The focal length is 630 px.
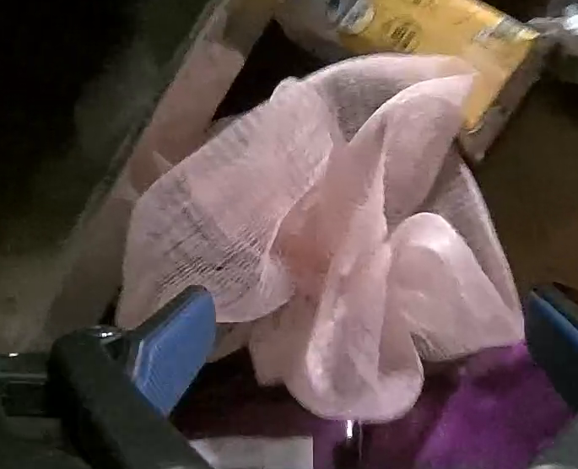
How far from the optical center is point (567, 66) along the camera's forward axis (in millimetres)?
215

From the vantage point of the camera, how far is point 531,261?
229 millimetres

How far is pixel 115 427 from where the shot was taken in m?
0.075

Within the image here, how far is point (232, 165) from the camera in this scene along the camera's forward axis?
0.161 metres

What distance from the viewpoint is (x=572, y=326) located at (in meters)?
0.108

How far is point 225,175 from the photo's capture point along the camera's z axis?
161 millimetres

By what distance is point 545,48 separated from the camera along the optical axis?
0.673ft

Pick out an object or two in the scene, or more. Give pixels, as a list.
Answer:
- crumpled pink mesh [328,208]
- purple wrapper [480,428]
- yellow box [421,6]

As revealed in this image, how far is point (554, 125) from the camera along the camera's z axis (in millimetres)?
231
